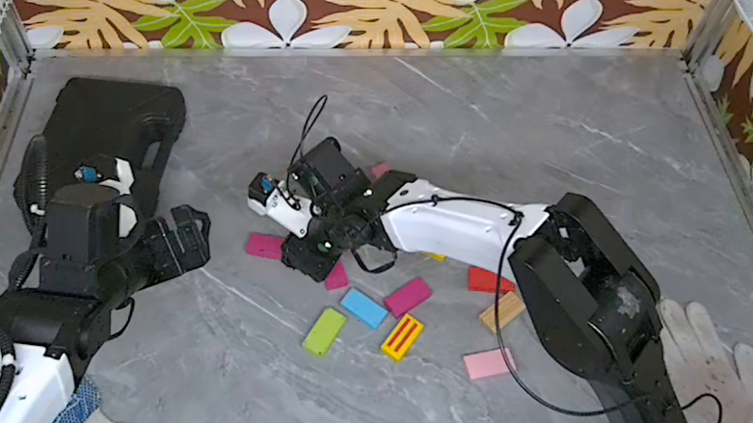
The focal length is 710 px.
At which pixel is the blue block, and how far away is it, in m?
(369, 311), 0.922 m
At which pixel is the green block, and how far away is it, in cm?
(318, 340), 90.2 cm
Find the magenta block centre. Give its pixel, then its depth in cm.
(410, 296), 94.9 cm
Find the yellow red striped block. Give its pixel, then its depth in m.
(404, 336), 0.900 m
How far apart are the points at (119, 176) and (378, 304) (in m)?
0.39
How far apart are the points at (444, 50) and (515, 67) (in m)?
0.13
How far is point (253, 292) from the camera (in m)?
0.96
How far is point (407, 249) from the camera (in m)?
0.72
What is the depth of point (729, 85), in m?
1.18
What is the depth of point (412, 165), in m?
1.11
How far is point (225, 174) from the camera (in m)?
1.07
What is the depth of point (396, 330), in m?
0.91
